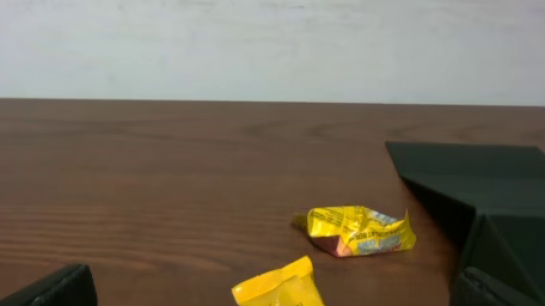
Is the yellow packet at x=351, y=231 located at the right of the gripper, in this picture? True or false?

True

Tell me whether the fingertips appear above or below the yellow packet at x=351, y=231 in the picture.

Below

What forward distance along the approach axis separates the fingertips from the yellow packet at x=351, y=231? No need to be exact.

Approximately 20 centimeters

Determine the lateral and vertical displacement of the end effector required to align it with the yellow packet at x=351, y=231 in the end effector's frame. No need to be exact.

7 centimeters right / 14 centimeters down

